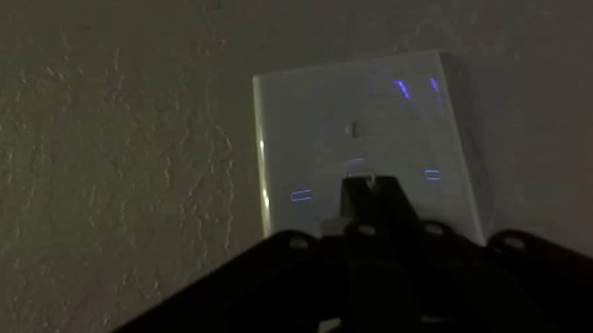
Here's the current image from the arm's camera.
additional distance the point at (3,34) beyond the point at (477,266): 13.6 centimeters
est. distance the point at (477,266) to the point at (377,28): 14.1 centimeters
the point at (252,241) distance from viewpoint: 19.2 centimeters
